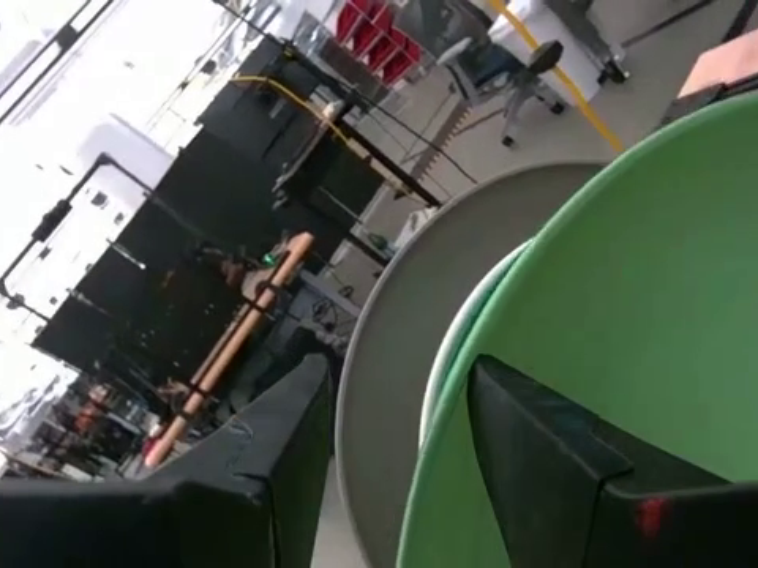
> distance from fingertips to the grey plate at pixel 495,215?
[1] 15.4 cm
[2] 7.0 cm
1
